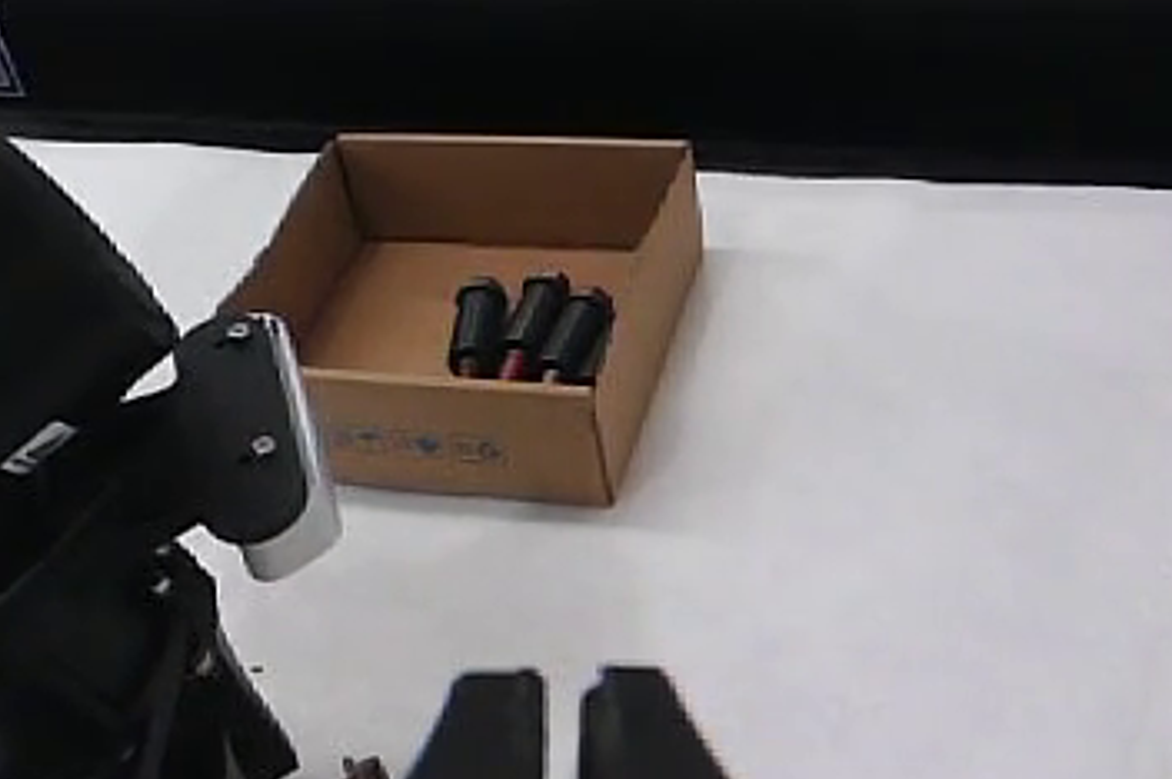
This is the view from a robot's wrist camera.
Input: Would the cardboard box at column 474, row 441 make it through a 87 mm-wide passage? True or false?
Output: false
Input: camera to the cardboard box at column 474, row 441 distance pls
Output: 0.529 m
